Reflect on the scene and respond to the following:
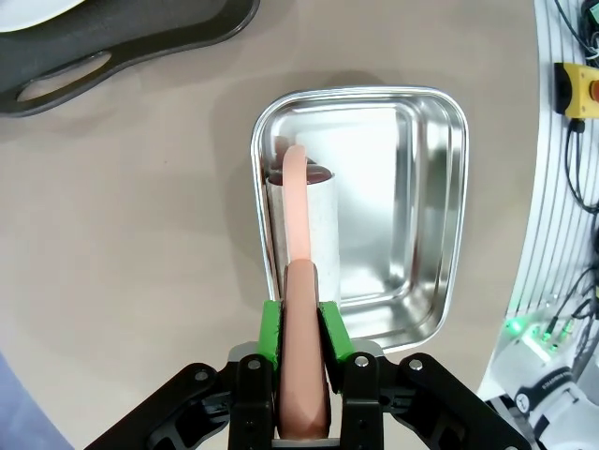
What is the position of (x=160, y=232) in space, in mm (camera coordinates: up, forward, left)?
(-2, 243, 104)

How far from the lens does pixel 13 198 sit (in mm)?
214

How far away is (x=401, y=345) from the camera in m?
0.239

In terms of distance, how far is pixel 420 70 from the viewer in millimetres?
214

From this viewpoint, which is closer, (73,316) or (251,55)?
(251,55)

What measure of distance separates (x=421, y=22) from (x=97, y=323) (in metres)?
0.367

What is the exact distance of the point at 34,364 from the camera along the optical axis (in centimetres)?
28.5

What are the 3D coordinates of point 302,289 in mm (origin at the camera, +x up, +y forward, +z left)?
(-26, 150, -2)

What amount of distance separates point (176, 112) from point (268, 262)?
0.118m

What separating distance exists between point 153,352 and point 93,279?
9.1 centimetres

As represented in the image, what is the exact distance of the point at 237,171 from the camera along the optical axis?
0.231 meters

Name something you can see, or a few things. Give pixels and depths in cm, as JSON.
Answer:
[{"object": "small rectangular steel pan", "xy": [384, 187], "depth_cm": 24.6}]

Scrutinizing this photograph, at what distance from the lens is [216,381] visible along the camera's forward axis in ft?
0.312

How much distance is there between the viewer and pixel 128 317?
10.61 inches

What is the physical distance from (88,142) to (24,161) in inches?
2.63

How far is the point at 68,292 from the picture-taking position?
0.834 feet

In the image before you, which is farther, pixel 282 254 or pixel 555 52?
pixel 555 52

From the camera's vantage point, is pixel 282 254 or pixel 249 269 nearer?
pixel 282 254
